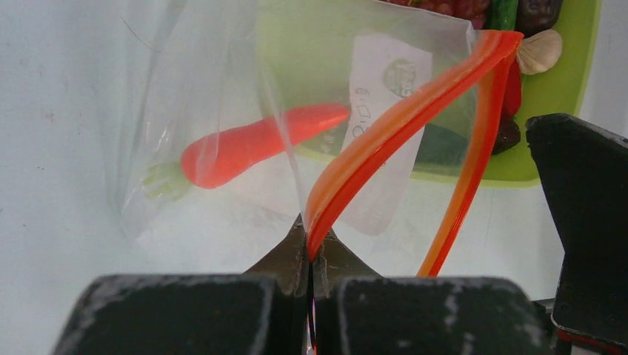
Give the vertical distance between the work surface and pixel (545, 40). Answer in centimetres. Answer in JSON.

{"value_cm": 5.3}

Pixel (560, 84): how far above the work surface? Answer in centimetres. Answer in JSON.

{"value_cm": 5.7}

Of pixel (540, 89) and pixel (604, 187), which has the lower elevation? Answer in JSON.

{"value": "pixel (540, 89)"}

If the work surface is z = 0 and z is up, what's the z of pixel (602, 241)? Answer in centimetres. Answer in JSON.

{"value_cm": 24.6}

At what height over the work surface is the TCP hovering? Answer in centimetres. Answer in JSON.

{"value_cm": 19.6}

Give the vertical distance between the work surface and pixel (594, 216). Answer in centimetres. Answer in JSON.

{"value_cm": 24.8}

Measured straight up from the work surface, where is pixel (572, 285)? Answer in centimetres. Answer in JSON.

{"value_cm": 24.3}

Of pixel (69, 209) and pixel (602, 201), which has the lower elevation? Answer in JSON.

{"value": "pixel (69, 209)"}

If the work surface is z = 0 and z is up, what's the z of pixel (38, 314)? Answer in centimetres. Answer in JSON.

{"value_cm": 0.0}

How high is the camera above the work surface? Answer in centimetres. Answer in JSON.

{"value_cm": 33.5}

